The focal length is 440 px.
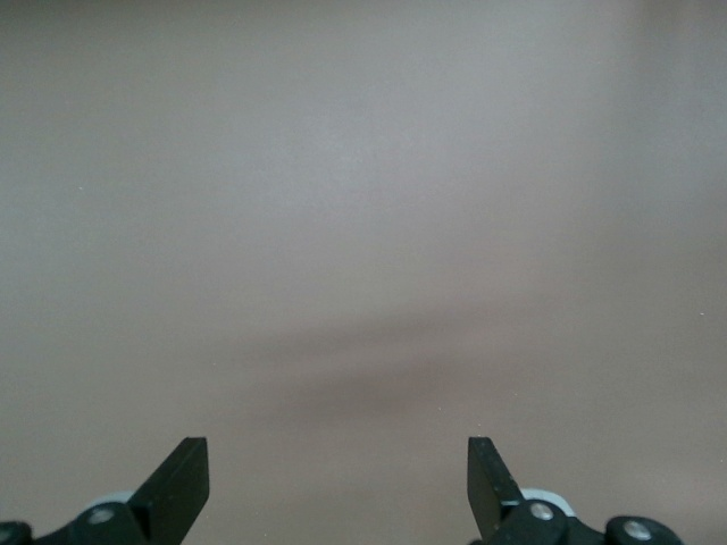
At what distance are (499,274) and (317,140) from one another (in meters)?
0.293

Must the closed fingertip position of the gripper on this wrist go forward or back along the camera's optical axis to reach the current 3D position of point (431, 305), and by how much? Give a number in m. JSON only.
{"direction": "forward", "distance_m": 0.423}

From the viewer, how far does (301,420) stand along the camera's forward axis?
606 mm

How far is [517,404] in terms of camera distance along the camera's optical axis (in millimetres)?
607

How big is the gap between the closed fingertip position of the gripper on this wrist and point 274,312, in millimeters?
436

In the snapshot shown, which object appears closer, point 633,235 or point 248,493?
point 633,235

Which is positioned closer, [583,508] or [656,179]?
[656,179]

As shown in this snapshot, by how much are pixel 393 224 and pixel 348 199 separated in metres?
0.067

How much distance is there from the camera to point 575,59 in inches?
21.60

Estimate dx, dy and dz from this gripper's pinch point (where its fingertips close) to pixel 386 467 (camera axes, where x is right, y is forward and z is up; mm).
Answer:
(38, 452, -205)

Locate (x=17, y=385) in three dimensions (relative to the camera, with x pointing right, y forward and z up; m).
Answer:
(-0.475, 0.593, -0.147)

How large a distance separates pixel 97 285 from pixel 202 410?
218 millimetres

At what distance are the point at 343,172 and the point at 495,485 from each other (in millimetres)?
490

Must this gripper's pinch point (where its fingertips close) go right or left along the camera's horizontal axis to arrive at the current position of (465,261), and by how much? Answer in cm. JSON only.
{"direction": "right", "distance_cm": 14.0}

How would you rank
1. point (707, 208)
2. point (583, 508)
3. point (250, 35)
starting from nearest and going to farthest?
point (250, 35), point (707, 208), point (583, 508)

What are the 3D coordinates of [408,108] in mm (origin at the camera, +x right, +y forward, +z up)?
(52, 554, 213)

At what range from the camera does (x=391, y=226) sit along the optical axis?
22.56 inches

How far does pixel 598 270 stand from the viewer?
0.584 meters

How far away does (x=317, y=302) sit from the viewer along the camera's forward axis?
585mm

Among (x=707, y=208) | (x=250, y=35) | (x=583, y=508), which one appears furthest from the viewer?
(x=583, y=508)

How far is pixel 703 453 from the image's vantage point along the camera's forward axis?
61.9cm

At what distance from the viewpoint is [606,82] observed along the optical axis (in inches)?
21.75

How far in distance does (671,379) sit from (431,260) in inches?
14.85

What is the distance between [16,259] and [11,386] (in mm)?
175

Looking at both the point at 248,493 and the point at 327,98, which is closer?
the point at 327,98

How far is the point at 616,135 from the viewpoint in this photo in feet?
1.842

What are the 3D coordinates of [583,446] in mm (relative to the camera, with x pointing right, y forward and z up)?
(305, 616, -239)
